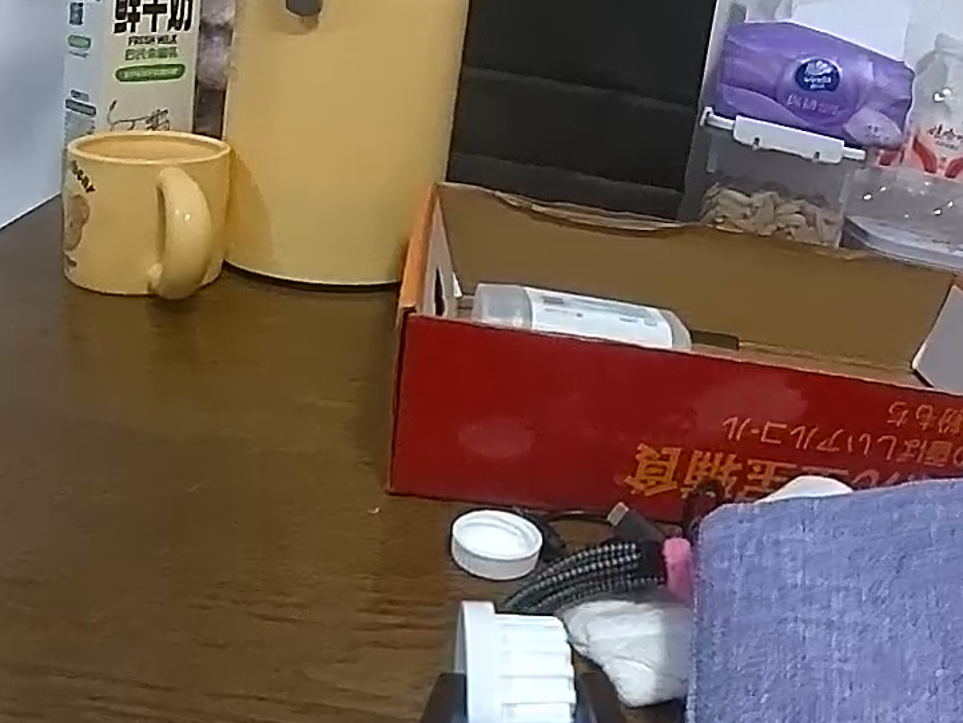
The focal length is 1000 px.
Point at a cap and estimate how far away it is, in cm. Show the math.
Position in the image: (498, 545)
Opposite edges: (452, 545), (541, 545)
Size in the image = 541 − 452 = 89 px
Real size ≈ 3.0 cm
Depth = focal length × real size / size in the image = 1000 × 3.0 / 89 = 33.7 cm
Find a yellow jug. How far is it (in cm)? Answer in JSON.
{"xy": [349, 14], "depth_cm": 50.0}
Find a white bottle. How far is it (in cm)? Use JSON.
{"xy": [943, 104], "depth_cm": 74.9}
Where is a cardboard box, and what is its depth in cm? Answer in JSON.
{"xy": [810, 382], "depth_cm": 34.9}
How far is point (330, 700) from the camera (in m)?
0.26
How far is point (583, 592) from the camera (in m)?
0.31
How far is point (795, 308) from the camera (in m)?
0.58
